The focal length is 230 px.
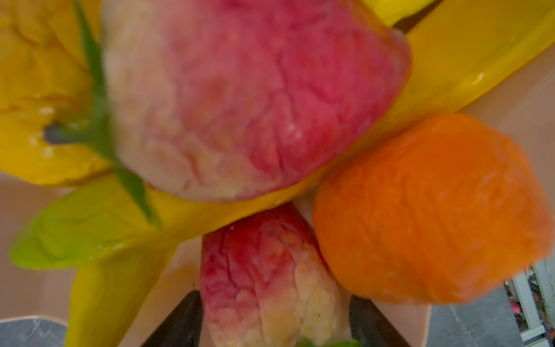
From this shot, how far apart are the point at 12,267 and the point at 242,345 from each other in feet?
0.321

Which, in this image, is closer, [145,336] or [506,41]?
[506,41]

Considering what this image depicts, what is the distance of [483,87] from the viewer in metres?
0.069

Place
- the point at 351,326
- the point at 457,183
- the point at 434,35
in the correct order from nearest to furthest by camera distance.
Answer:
the point at 457,183 < the point at 434,35 < the point at 351,326

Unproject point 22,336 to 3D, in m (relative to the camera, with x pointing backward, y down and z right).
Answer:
(-0.165, 0.110, -0.184)

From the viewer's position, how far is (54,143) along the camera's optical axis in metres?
0.056

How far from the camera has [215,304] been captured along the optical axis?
73mm

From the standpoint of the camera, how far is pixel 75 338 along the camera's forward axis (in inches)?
2.77

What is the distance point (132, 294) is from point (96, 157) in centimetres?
4.8

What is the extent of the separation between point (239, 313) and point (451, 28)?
102mm

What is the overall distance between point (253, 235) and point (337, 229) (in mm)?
30

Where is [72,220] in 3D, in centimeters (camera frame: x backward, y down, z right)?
(-6.5, 1.3, -5.8)

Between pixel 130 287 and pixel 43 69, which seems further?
pixel 130 287

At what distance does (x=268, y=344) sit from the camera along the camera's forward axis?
0.069m

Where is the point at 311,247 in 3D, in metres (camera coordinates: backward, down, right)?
(-0.079, 0.024, 0.011)

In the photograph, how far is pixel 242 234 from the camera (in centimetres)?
8.0

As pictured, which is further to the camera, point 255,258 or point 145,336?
point 145,336

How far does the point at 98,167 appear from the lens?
68 mm

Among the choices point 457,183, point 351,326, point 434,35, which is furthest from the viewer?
point 351,326

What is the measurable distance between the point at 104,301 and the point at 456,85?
0.129 meters

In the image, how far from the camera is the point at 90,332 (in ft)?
0.236

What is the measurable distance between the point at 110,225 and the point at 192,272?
6.1 centimetres

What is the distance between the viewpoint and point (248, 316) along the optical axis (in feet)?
0.227
